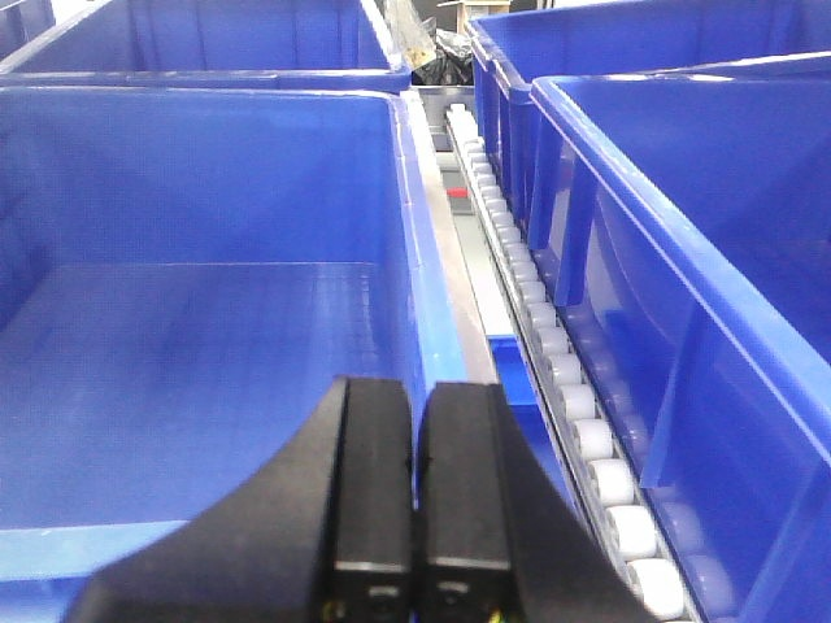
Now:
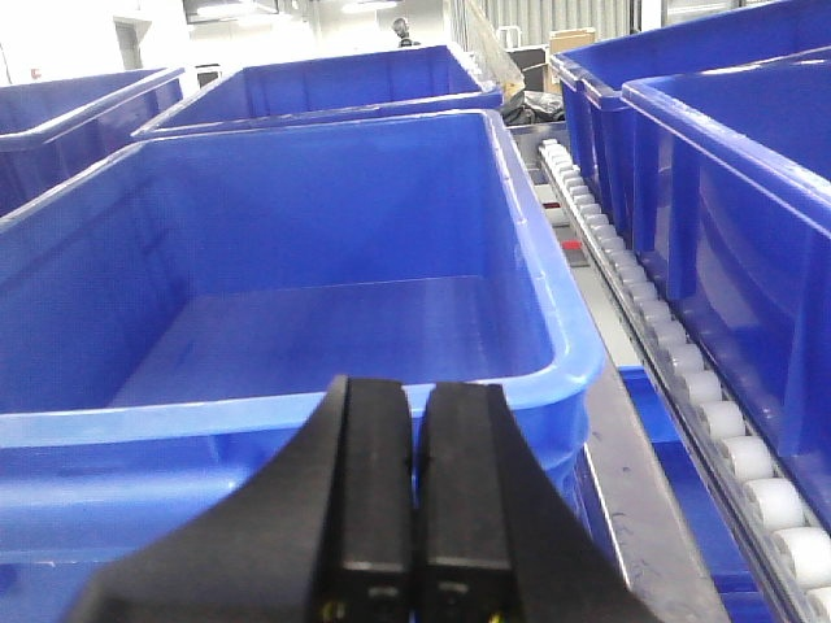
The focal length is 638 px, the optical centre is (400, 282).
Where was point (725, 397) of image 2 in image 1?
[598, 415]
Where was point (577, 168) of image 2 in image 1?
[481, 141]
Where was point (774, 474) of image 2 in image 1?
[634, 500]
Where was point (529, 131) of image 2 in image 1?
[437, 92]
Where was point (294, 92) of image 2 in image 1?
[186, 25]
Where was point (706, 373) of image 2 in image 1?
[584, 387]
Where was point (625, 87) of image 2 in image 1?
[534, 85]
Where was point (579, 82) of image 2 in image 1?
[491, 63]
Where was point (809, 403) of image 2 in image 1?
[673, 445]
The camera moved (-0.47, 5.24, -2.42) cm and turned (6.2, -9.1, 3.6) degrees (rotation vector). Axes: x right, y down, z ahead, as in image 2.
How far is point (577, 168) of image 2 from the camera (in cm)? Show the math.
In image 1: (481, 141)
Lens distortion: small
With the camera's turn undone = (481, 141) rotated by (-6.2, 9.1, -3.6) degrees = (577, 201)
Disparity in y = 201 − 168 = 33 px
Pixels from centre = 201 − 282 = -81 px
Depth = (focal length × move down − pixels from centre × move ahead) / disparity = (638 × 5.24 − (-81) × (-2.42)) / 33 = (3343.12 − 196.02) / 33 = 3147.1 / 33 = 95.4 cm
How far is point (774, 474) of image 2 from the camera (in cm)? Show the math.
In image 1: (634, 500)
Lens distortion: small
With the camera's turn undone = (634, 500) rotated by (-6.2, 9.1, -3.6) degrees = (789, 581)
Disparity in y = 581 − 474 = 107 px
Pixels from centre = 581 − 282 = 299 px
Depth = (focal length × move down − pixels from centre × move ahead) / disparity = (638 × 5.24 − 299 × (-2.42)) / 107 = (3343.12 − (-723.58)) / 107 = 4066.7 / 107 = 38.0 cm
